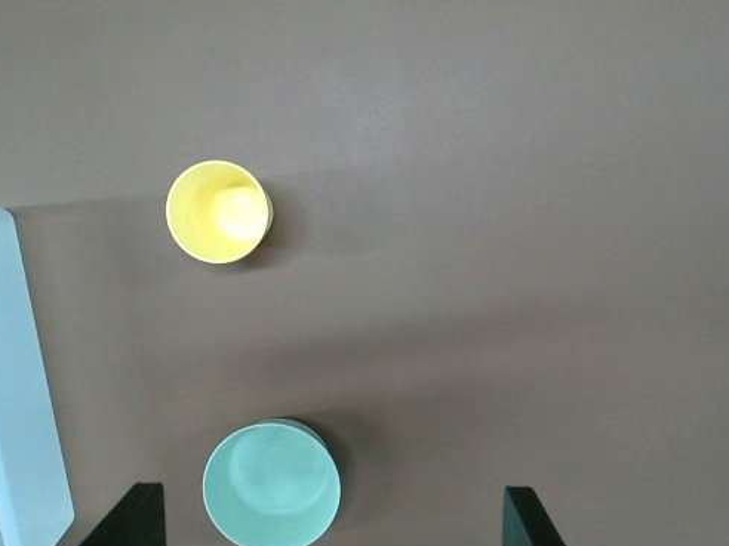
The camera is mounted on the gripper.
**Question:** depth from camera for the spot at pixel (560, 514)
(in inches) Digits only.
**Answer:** 21.4

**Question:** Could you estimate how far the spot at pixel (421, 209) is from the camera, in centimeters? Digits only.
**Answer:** 51.2

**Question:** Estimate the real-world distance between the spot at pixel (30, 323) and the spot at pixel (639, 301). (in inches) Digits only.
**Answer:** 21.8

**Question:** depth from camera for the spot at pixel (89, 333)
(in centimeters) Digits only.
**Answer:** 52.8

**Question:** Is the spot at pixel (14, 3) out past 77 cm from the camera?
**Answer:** No.

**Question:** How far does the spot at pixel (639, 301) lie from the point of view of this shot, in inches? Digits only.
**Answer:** 20.4

